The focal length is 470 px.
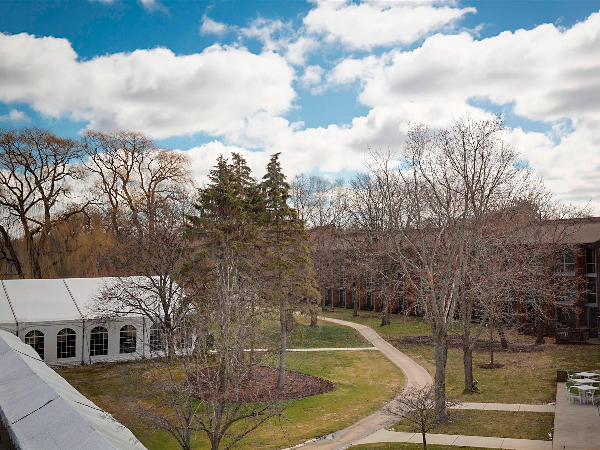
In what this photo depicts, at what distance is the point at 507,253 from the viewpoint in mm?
20926

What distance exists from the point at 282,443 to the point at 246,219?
972 centimetres

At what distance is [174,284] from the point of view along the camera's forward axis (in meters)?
27.1

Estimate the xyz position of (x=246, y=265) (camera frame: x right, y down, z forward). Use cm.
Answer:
(-222, 169, 1966)

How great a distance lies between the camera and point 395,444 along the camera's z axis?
1498 cm

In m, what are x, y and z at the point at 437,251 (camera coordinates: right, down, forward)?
(7.27, 1.41, 24.74)

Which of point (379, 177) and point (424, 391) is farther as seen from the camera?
point (379, 177)

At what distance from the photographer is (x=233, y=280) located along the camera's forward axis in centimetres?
1473

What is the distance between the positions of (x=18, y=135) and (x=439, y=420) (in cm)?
3646

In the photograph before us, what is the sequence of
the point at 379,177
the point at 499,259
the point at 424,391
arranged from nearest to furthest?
the point at 424,391 → the point at 379,177 → the point at 499,259

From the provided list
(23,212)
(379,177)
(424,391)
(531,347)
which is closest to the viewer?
(424,391)

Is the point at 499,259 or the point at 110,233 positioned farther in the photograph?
the point at 110,233

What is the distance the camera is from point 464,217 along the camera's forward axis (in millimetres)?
16641

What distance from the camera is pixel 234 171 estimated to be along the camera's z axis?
72.2 feet

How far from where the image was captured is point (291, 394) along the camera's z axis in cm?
2200

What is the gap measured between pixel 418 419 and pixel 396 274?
29.5m

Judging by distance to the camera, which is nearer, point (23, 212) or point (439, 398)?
point (439, 398)

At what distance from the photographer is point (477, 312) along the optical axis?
1642 inches

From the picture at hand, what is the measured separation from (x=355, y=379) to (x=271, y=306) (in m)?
7.90

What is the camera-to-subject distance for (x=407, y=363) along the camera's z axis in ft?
90.5

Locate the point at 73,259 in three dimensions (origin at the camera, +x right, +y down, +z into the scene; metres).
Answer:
(-17.31, 2.67, 36.36)

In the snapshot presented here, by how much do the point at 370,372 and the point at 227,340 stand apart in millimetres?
17275

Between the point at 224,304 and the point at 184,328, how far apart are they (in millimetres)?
1170
